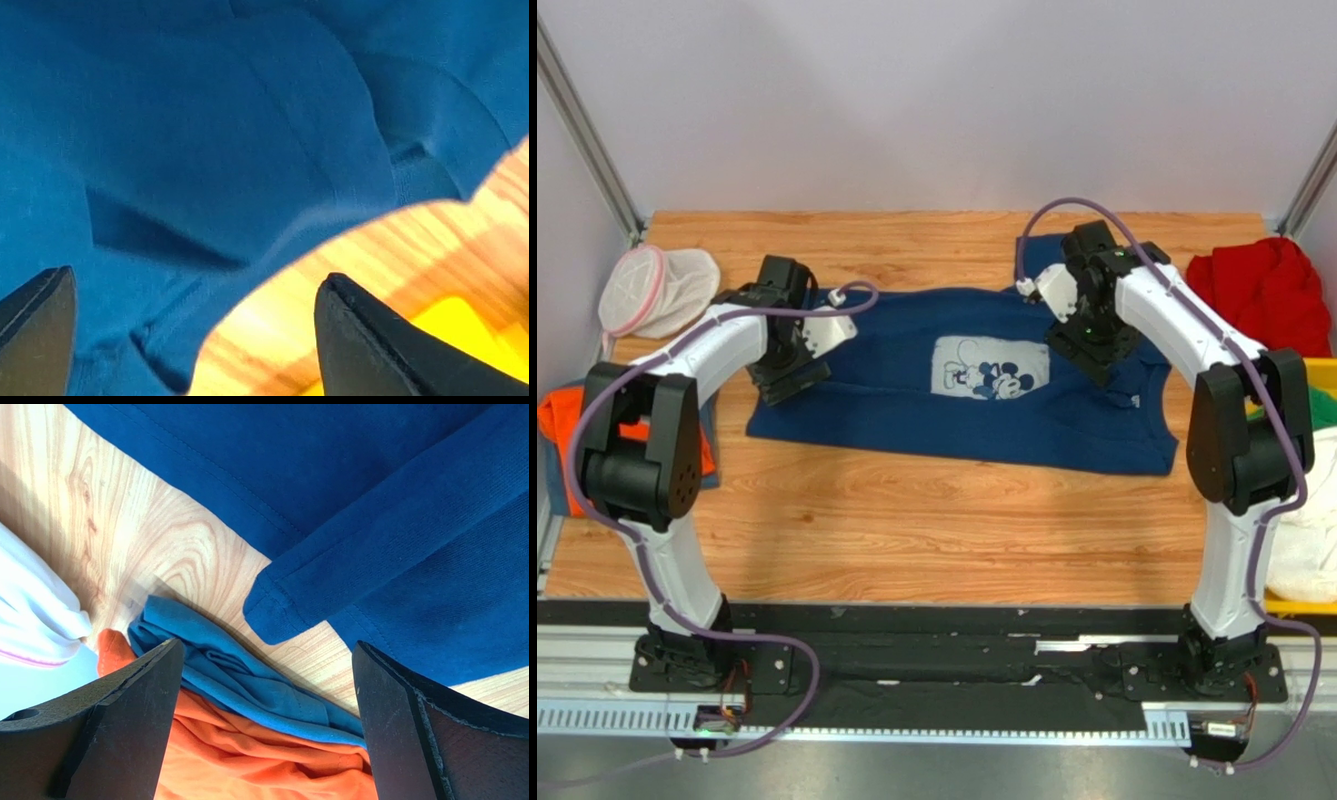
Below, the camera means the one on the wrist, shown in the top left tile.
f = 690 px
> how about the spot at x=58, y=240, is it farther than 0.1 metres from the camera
yes
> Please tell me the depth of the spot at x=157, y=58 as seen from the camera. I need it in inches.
7
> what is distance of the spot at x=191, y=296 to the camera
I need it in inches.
10
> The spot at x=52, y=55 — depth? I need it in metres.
0.17
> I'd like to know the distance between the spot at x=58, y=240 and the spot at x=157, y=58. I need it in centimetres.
8
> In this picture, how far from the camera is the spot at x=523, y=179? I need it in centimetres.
27
